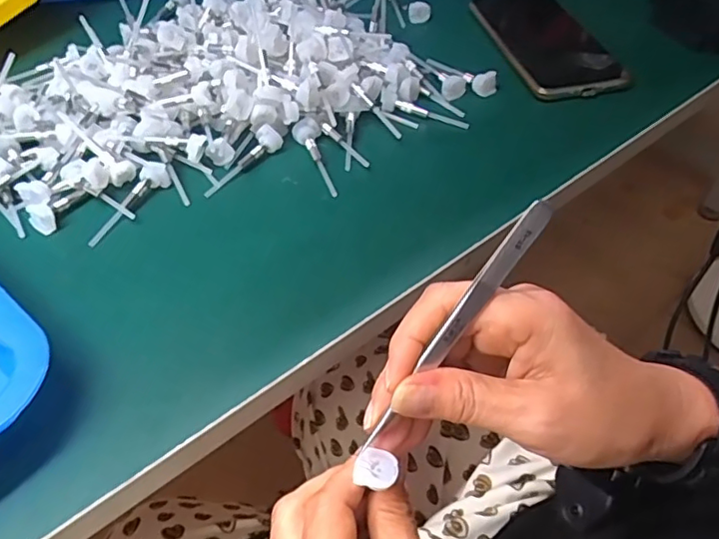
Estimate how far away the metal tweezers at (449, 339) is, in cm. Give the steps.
Opposite edges: (547, 203), (360, 453)
Real span across the line of sight ~ 12.8 cm
Apparent span = sqrt((547 - 360)**2 + (453 - 203)**2) = 312 px
Focal length ~ 580 px
Distance = focal length * real span / apparent span = 580 * 12.8 / 312 = 23.8 cm
